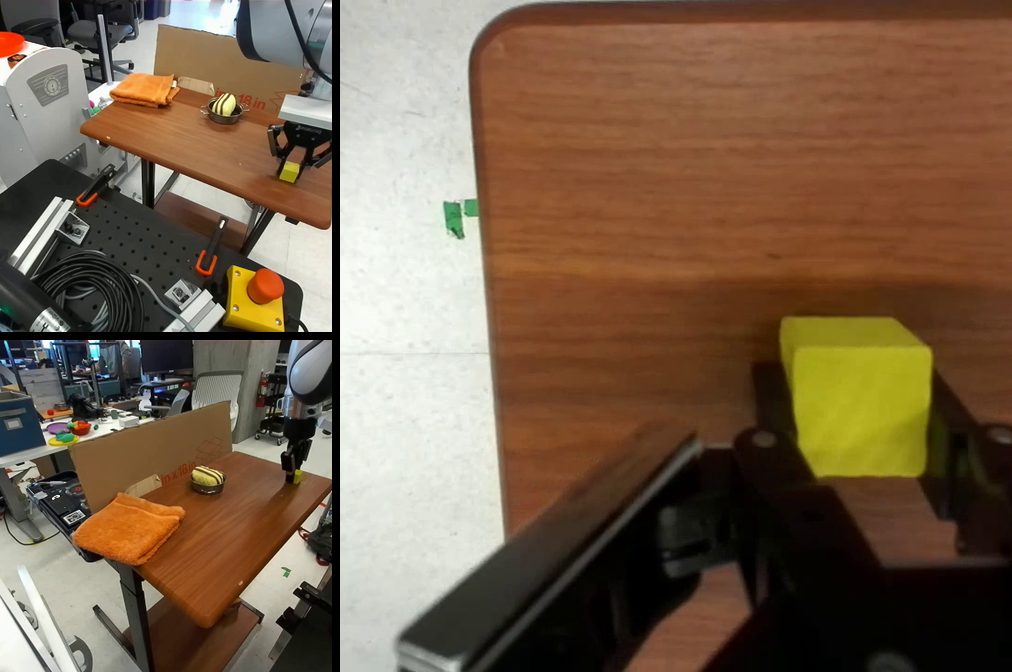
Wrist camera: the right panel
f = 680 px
Question: Tell which is farther away: the surface at (979, 383) or the yellow plush toy at (862, 410).
Answer: surface at (979, 383)

Question: What's the camera depth reading for the surface at (481, 139)? Report lengths in millimetres. Leave out the unit.
Answer: 167

Question: Length of the straight line joining the yellow plush toy at (862, 410) and the surface at (979, 383)? Report lengths in millimetres. Leave out the unit.
Answer: 42

Question: Tell me: the surface at (674, 317) or the surface at (476, 350), which is nearer the camera?
Answer: surface at (674, 317)

Question: For this image, determine the depth of the surface at (417, 598). Report lengths in millimetres. Leave out the unit.
Answer: 1125

Question: What's the range from the camera to the surface at (542, 394)? Report lengths in millimetres. Leave out the unit.
Answer: 178

Question: Compute the depth of the surface at (738, 95) in camera coordinates. Report lengths in millimetres. Leave out the unit.
Answer: 156

